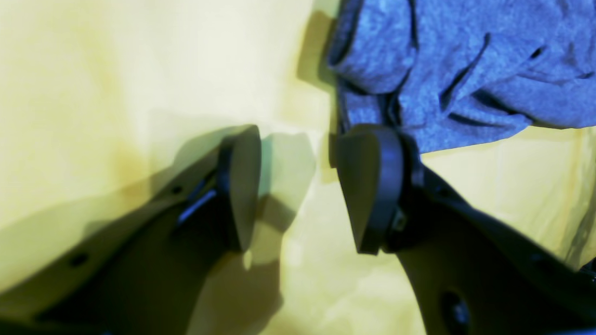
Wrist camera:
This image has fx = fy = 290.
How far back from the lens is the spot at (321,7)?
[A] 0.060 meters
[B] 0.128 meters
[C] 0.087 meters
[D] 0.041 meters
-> [B]
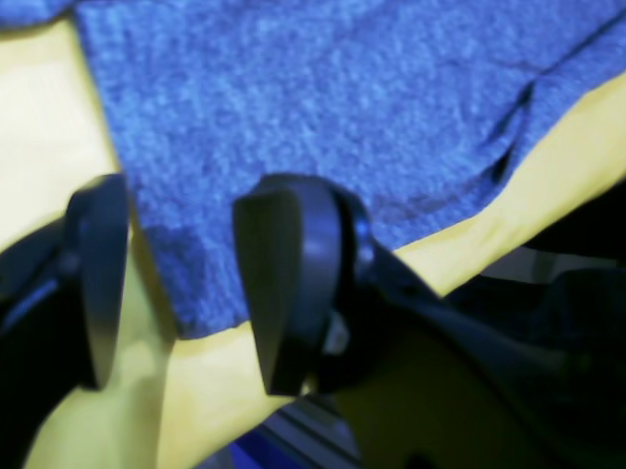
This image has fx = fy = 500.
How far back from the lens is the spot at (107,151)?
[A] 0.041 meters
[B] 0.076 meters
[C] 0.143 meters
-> [C]
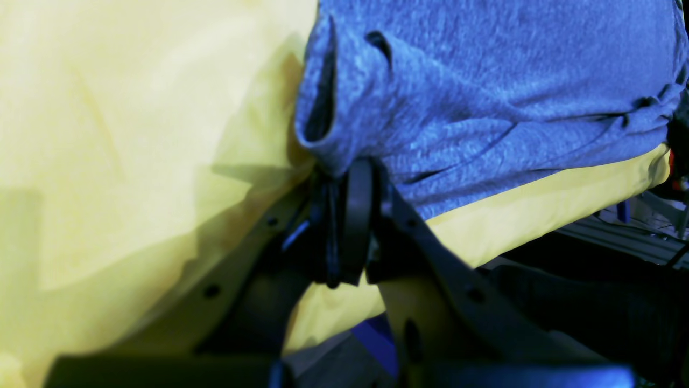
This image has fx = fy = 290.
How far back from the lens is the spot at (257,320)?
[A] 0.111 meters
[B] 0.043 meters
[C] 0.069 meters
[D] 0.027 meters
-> [C]
